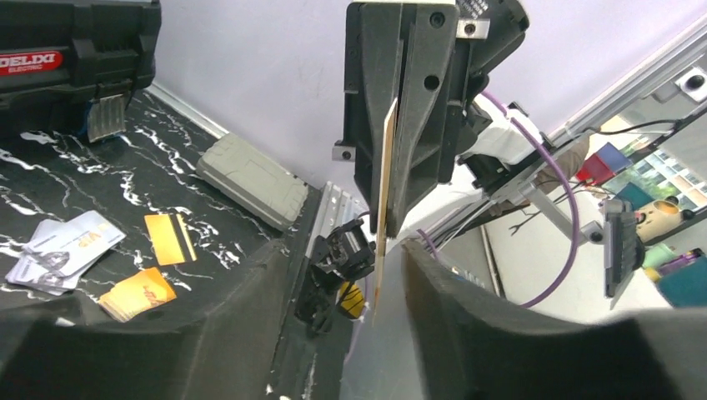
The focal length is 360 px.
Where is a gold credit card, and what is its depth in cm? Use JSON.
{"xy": [172, 247], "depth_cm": 52.9}
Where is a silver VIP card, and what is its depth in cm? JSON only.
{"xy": [69, 247], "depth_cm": 42.4}
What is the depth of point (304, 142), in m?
0.832
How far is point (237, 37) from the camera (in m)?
0.709
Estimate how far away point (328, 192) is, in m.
0.868
